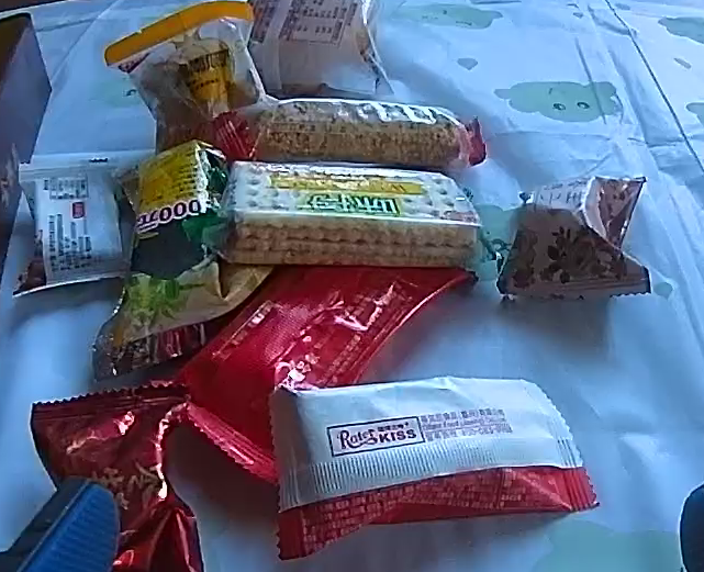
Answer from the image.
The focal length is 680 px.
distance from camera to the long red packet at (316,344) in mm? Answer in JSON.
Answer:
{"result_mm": 212}
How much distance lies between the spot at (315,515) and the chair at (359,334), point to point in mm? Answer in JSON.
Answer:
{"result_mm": null}
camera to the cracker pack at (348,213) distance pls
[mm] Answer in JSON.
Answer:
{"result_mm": 230}
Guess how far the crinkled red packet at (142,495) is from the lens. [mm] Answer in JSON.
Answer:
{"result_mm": 166}
